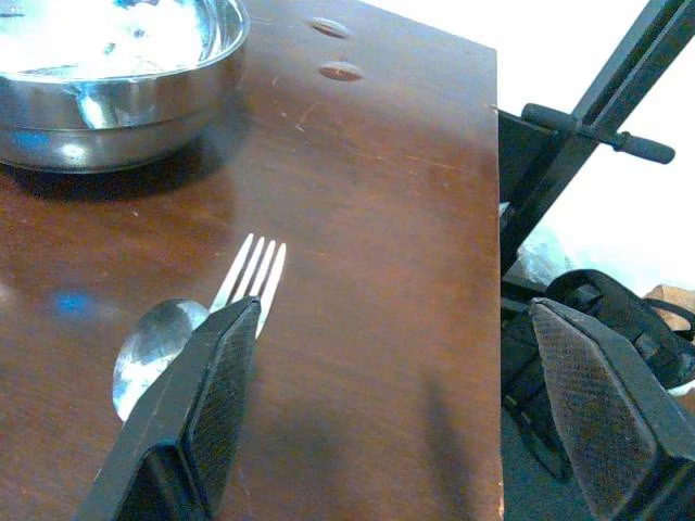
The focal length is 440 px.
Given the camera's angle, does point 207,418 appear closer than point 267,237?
Yes

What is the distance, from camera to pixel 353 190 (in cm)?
25.1

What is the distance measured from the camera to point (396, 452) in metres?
0.153

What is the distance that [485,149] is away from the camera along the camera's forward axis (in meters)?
0.326

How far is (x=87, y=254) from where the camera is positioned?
0.180m

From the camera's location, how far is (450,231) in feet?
0.807

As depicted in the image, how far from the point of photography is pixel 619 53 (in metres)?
0.600

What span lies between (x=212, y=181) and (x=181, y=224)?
3.7 centimetres

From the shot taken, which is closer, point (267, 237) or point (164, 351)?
point (164, 351)

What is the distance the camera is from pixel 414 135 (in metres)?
0.313

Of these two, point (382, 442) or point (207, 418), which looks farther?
point (382, 442)

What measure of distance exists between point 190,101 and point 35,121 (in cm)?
5.6

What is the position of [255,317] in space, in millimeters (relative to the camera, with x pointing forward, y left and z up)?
(105, 22, -15)

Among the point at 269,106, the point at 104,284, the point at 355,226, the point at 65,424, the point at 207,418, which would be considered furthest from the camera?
the point at 269,106

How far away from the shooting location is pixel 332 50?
0.391 metres

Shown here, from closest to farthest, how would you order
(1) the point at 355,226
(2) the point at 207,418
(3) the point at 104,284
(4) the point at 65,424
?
(2) the point at 207,418, (4) the point at 65,424, (3) the point at 104,284, (1) the point at 355,226

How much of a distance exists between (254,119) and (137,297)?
154 millimetres

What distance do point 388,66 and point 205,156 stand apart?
0.730ft

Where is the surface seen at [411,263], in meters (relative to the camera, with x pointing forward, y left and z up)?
(0.221, -0.033, -0.004)

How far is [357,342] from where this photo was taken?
0.180 metres

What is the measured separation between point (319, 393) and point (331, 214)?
10.1cm

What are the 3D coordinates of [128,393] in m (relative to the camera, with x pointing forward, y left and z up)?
(0.144, 0.072, -0.046)

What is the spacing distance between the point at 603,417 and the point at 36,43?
11.29 inches
